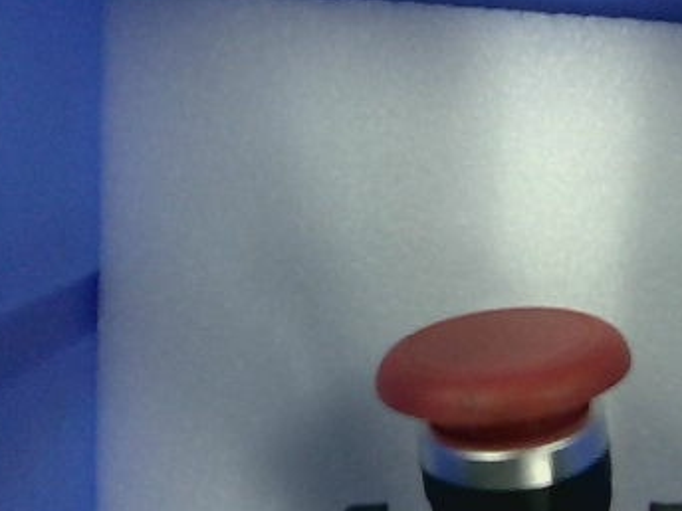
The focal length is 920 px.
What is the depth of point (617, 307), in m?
0.171
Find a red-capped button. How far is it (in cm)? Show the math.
Position in the image: (496, 377)
Endpoints: (377, 376), (623, 376)
Apparent size = 623 − 377 = 246 px
Physical size ≈ 3.7 cm
Distance = focal length × physical size ÷ apparent size = 920 × 3.7 ÷ 246 = 13.8 cm
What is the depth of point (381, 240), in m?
0.170
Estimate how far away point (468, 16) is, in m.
0.165
